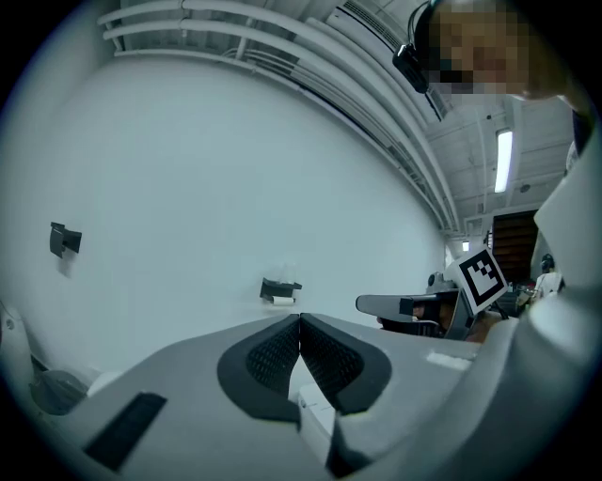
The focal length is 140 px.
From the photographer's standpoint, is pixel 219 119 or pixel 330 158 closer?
pixel 219 119

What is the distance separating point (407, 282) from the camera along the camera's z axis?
1445 millimetres

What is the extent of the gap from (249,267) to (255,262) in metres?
0.035

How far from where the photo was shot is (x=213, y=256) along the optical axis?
22.23 inches

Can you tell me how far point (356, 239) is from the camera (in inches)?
39.94

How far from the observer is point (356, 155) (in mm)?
1164

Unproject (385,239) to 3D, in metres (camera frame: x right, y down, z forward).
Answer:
(0.796, -0.010, 1.228)

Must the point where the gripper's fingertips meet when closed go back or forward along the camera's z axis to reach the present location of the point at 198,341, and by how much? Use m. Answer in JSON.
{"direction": "back", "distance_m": 0.055}

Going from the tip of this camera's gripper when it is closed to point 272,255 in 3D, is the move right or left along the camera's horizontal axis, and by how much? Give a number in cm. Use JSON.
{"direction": "left", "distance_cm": 15.2}

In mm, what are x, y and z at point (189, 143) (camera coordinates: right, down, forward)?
(-572, -499, 530)

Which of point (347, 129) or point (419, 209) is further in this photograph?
point (419, 209)

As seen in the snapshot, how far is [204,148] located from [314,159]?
0.683 metres

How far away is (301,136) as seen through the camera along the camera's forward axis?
0.872 metres

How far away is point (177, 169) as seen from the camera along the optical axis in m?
0.503

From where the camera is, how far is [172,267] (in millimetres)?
473

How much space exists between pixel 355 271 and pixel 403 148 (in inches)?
60.52

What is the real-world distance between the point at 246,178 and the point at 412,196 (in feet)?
7.524

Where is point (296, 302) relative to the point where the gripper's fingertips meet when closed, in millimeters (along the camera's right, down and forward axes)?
(-32, 287, 631)

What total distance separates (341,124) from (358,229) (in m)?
1.063

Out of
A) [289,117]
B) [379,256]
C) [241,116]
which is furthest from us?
[379,256]

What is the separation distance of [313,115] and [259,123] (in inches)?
21.48

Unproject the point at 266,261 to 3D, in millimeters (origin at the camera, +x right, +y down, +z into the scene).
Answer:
(-170, 106, 683)

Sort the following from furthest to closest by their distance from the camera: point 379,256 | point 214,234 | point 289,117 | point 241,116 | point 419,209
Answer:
point 419,209 > point 379,256 > point 289,117 > point 241,116 > point 214,234

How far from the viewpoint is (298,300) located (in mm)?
746

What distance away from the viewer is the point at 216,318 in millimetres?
536

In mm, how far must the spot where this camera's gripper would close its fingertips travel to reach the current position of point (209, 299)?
626

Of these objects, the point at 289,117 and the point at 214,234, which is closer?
the point at 214,234
